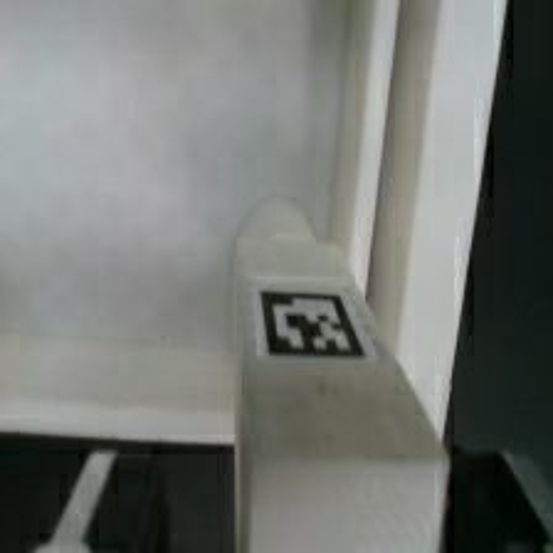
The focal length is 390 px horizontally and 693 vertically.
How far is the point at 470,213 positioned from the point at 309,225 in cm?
5.4

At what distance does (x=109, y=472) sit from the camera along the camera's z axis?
0.076 m

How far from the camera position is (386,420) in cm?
6.9

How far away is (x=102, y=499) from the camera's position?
7.1 centimetres

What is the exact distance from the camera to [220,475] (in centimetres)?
16.2

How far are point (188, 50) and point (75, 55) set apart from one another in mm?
36

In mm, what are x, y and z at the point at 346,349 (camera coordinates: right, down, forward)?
(14, 9, 83)

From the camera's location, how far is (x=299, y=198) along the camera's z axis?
144 mm

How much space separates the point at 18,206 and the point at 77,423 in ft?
0.156

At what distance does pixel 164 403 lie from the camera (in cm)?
12.5

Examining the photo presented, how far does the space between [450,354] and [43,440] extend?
150 millimetres

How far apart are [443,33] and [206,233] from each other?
85 millimetres

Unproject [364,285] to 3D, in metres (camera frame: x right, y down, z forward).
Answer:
(0.027, 0.002, 0.126)

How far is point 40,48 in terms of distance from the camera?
0.405 feet

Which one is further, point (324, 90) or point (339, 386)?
point (324, 90)

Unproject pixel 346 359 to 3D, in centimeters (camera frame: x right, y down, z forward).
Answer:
(1.4, 1.0, 8.0)

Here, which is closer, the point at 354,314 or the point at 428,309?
the point at 354,314

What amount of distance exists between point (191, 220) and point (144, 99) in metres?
0.028

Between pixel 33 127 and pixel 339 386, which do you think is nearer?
pixel 339 386

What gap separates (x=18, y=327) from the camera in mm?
139

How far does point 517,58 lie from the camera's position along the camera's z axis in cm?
14.6
